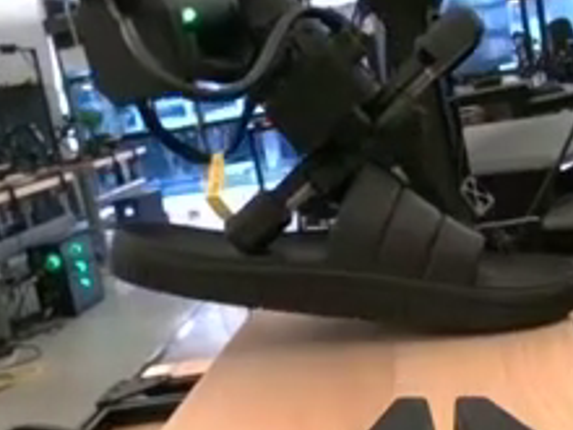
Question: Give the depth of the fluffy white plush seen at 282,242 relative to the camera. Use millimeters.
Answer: fluffy white plush not found

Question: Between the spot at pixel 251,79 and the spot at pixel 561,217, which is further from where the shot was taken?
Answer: spot at pixel 561,217

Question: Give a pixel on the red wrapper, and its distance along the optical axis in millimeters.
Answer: not in view

